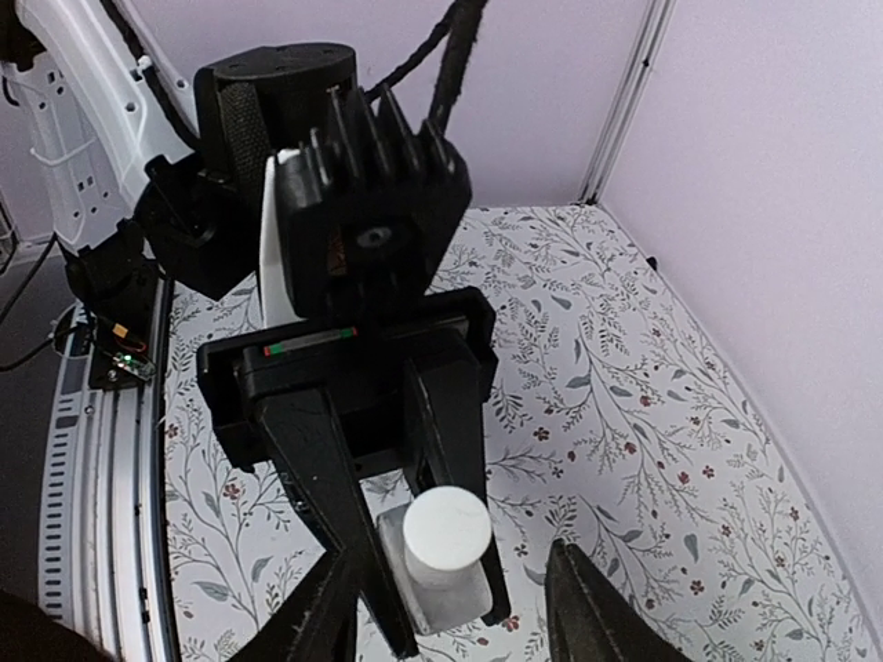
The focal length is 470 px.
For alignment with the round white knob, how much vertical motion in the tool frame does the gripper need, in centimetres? 2.0 centimeters up
